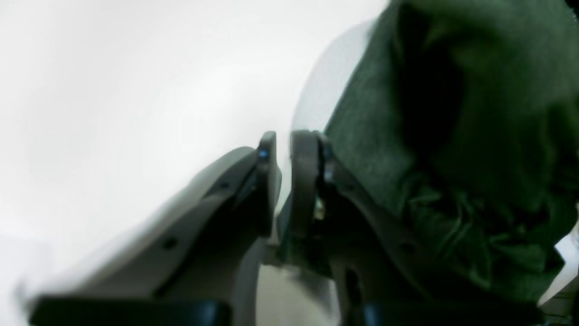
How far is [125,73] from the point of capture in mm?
109

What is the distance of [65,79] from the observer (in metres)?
0.101

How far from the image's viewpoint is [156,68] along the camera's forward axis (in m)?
0.114

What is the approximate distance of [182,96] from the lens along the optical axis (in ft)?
0.391

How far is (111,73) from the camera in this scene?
0.351 ft

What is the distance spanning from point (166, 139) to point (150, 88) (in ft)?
0.080

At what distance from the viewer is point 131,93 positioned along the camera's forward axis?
110mm

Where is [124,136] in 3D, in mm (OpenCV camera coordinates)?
(-77, -13, 110)

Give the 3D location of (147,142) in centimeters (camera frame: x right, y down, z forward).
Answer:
(-6.8, -1.1, 11.4)

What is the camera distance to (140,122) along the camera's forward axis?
0.112m

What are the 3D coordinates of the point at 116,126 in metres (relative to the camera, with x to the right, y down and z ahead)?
(-0.079, -0.018, 0.109)

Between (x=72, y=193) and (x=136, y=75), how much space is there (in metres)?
0.058

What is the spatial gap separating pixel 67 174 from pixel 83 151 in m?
0.011

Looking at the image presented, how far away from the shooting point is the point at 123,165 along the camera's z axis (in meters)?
0.110

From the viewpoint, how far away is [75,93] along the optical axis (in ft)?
0.336
